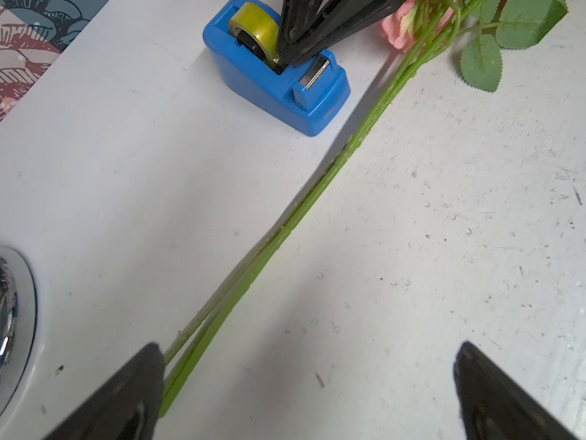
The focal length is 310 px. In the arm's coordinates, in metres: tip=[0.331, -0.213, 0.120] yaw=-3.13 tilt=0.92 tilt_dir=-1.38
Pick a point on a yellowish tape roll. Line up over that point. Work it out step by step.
Yellowish tape roll: pixel (249, 21)
Where the gripper would land: (346, 344)
Gap right in the picture: about -0.050 m
Gap up in the picture: about 0.194 m
Picture right, in the arm's axes = (cos(yaw), sin(yaw)) = (cos(-3.13), sin(-3.13)) = (-1.000, -0.012)
Picture up, in the arm's axes = (-sin(yaw), cos(yaw)) = (0.012, -1.000)
Move = gap right * picture right + gap up * picture up = -0.050 * (-1.000, -0.012) + 0.194 * (0.012, -1.000) = (0.052, -0.193) m
Target = tip + move = (0.331, -0.213) + (0.052, -0.193) = (0.383, -0.406) m
Distance to move = sqrt(0.052^2 + (-0.193)^2) = 0.200 m
Lined up before the move (within 0.02 m)? 0.200 >= 0.02, so no
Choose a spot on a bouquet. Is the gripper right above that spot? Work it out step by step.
Bouquet: pixel (494, 4)
Where the gripper would land: (346, 344)
Gap right in the picture: about 0.119 m
Gap up in the picture: about 0.202 m
Picture right, in the arm's axes = (cos(yaw), sin(yaw)) = (cos(-3.13), sin(-3.13)) = (-1.000, -0.012)
Picture up, in the arm's axes = (-sin(yaw), cos(yaw)) = (0.012, -1.000)
Move = gap right * picture right + gap up * picture up = 0.119 * (-1.000, -0.012) + 0.202 * (0.012, -1.000) = (-0.117, -0.203) m
Target = tip + move = (0.331, -0.213) + (-0.117, -0.203) = (0.214, -0.416) m
Distance to move = sqrt((-0.117)^2 + (-0.203)^2) = 0.234 m
Lined up (within 0.02 m)? 0.234 >= 0.02, so no
